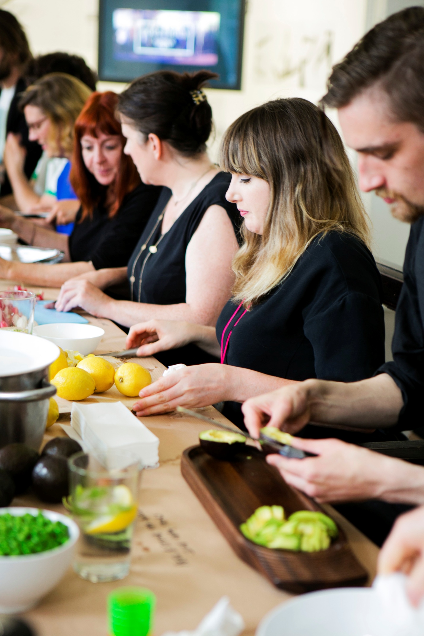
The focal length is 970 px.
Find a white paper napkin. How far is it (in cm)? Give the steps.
Location: (114, 431)
Opposite edges: (70, 411), (157, 451)
Apparent size = √((157 - 70)² + (451 - 411)²) = 96 px
Physical size ≈ 13.0 cm
Distance from the camera = focal length · physical size / apparent size = 970 · 13.0 / 96 = 131.4 cm
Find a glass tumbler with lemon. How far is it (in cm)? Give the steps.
Location: (103, 513)
Opposite edges: (102, 581), (110, 450)
Apparent size = √((110 - 102)² + (581 - 450)²) = 131 px
Physical size ≈ 14.3 cm
Distance from the camera = focal length · physical size / apparent size = 970 · 14.3 / 131 = 105.9 cm
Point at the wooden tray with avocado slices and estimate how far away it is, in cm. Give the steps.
Location: (257, 491)
Opposite edges: (186, 449), (345, 586)
Apparent size = √((345 - 186)² + (586 - 449)²) = 210 px
Physical size ≈ 25.7 cm
Distance from the camera = focal length · physical size / apparent size = 970 · 25.7 / 210 = 118.7 cm
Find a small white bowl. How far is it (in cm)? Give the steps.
Location: (71, 336)
Opposite edges: (32, 329), (100, 340)
Apparent size = √((100 - 32)² + (340 - 329)²) = 69 px
Physical size ≈ 13.2 cm
Distance from the camera = focal length · physical size / apparent size = 970 · 13.2 / 69 = 185.6 cm
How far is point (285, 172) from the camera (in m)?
1.760
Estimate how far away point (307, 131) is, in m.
1.749
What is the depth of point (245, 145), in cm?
178.9
